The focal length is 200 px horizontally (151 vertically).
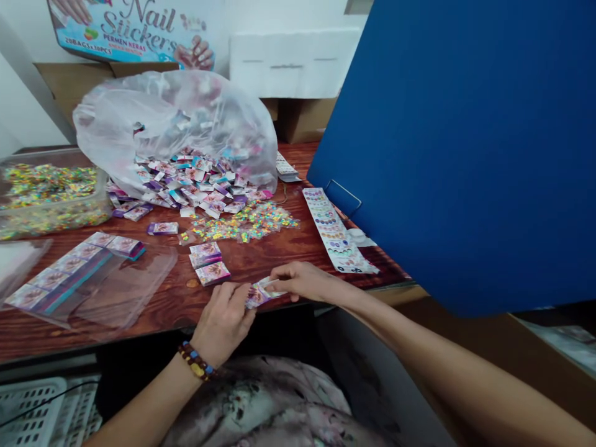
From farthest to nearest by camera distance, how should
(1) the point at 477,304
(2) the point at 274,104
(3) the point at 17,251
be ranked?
(2) the point at 274,104 → (1) the point at 477,304 → (3) the point at 17,251

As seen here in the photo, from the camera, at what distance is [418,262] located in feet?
2.096

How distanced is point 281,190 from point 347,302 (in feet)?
1.701

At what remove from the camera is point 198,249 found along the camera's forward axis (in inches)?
14.41

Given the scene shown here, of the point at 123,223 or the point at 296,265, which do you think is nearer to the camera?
the point at 296,265

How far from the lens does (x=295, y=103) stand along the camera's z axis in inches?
37.09

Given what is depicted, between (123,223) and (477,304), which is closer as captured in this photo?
(123,223)

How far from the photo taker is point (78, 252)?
277 millimetres

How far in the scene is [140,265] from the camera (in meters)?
0.353

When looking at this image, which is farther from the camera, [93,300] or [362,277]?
[362,277]

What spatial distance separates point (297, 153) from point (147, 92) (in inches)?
27.57

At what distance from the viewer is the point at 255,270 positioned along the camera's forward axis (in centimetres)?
41.9

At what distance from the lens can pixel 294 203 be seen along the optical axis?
2.154 ft

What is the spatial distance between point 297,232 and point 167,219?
0.366 meters

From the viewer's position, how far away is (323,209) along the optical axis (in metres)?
0.600

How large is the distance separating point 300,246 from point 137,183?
0.490m

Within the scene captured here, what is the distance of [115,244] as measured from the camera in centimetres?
31.7

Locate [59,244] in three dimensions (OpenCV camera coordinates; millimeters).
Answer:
(-583, 75, 325)

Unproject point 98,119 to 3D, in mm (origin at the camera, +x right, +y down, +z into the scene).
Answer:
(-437, -321, 319)

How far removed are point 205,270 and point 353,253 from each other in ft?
1.041

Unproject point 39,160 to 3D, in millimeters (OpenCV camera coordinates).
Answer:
(-878, -302, 423)

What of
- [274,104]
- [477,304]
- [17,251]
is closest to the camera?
[17,251]

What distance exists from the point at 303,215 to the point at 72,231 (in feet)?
2.136
